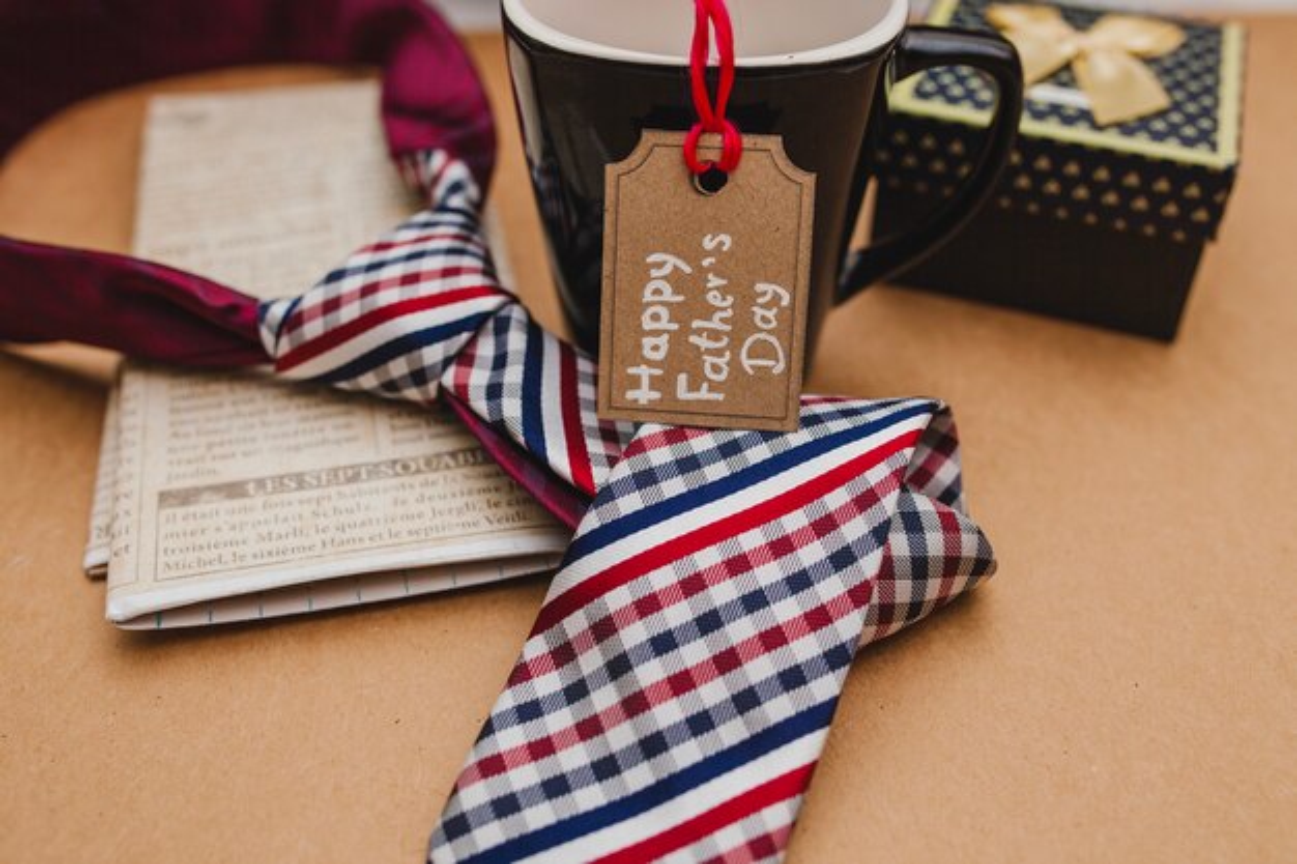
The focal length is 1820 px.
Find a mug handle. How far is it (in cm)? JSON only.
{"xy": [985, 168], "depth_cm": 43.8}
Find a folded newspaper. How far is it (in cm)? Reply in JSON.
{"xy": [268, 440], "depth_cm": 44.8}
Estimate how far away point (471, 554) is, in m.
0.420
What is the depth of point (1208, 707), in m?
0.406
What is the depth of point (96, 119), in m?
0.583
